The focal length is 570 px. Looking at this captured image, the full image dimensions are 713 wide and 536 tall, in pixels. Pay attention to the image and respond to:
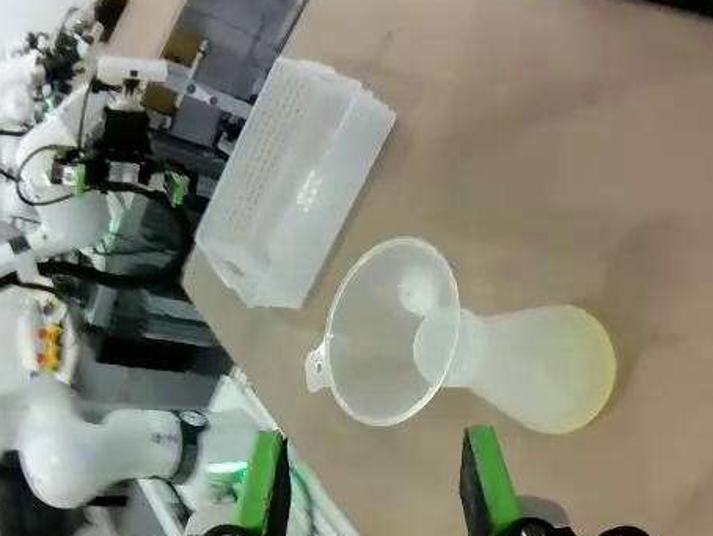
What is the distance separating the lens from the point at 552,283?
471 millimetres

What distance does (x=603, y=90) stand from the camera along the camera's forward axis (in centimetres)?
46.6

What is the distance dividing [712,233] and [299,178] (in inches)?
21.05

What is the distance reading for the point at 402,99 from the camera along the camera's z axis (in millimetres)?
654

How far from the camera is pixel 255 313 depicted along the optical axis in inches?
30.67

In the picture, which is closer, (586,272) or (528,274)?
(586,272)

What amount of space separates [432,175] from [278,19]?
11.035 feet

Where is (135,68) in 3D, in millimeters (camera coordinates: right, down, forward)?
(-237, -220, 564)

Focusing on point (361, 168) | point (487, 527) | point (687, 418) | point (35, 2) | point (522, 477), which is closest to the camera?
point (487, 527)

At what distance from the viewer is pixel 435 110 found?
0.613 metres

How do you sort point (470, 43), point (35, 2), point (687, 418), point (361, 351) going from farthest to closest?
point (35, 2), point (470, 43), point (687, 418), point (361, 351)

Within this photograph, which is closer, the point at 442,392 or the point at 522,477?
the point at 522,477

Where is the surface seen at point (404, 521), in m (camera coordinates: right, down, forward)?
(0.048, 0.246, 0.519)

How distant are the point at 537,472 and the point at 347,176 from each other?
1.257 feet

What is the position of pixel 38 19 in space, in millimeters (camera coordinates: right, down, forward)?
(-2348, -1904, 3531)

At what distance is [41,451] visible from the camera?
661mm

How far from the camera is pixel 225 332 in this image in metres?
0.827

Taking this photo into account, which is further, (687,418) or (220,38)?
(220,38)

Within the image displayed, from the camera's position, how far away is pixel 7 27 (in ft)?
11.219

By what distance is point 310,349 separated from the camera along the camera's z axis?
2.220 ft

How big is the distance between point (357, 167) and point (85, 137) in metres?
0.313

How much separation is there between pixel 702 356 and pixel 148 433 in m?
0.745

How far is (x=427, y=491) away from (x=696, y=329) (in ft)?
0.942
